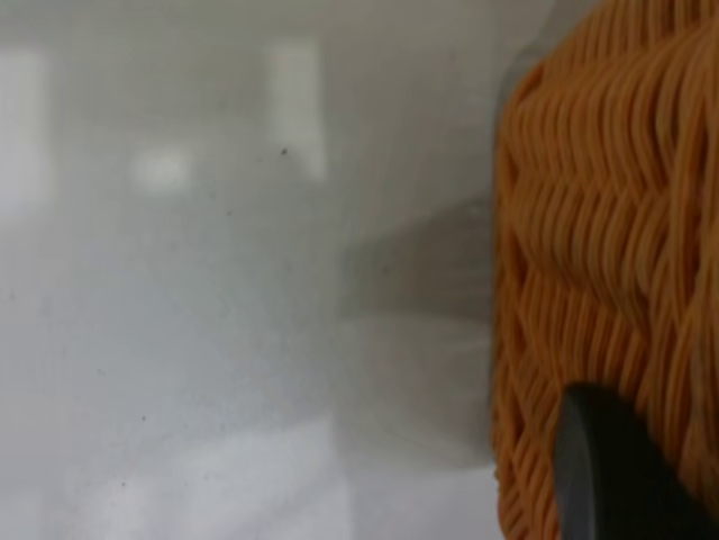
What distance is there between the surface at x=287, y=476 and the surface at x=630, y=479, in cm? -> Estimated: 12.0 cm.
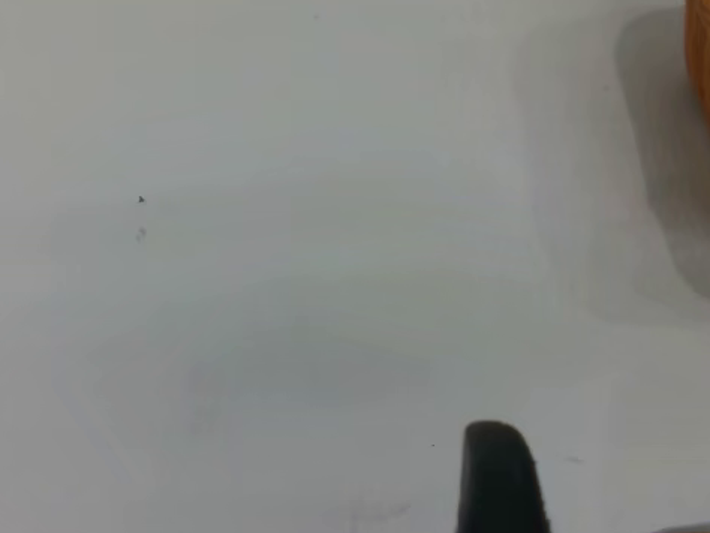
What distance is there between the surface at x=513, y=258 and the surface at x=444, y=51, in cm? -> Estimated: 14.3 cm.
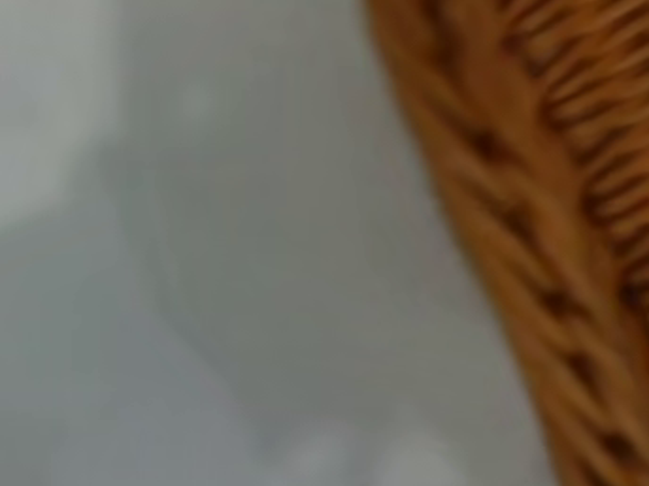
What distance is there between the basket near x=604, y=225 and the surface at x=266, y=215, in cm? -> Estimated: 7.0 cm.
